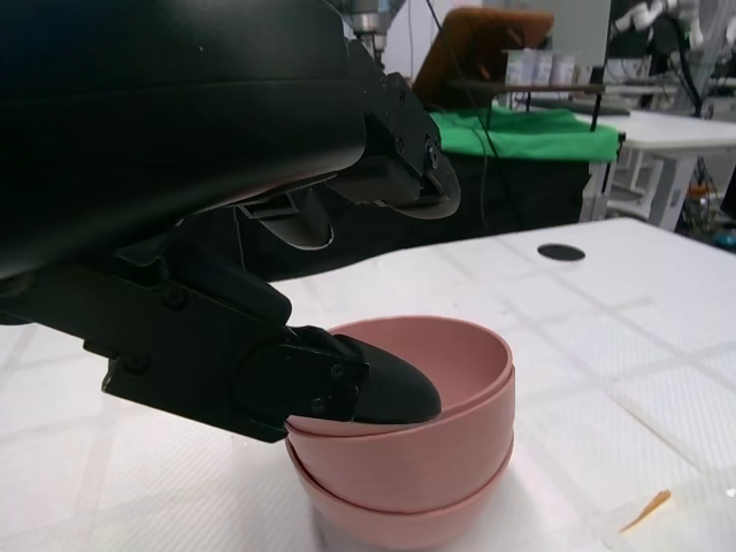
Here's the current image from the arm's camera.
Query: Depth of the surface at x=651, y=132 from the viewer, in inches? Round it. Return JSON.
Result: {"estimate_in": 47}
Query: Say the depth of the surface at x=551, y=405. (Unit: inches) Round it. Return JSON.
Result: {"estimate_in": 13}
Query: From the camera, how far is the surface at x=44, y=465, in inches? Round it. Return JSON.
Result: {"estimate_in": 11}
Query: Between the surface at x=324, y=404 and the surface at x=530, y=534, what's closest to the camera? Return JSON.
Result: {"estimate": "surface at x=324, y=404"}
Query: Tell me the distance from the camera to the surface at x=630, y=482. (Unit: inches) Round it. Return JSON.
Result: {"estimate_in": 10}
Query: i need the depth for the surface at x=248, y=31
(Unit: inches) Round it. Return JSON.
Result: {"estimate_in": 3}
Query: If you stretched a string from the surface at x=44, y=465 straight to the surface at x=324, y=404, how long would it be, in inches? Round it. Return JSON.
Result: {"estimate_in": 10}
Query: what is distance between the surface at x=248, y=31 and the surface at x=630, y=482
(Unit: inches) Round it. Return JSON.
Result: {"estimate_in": 12}
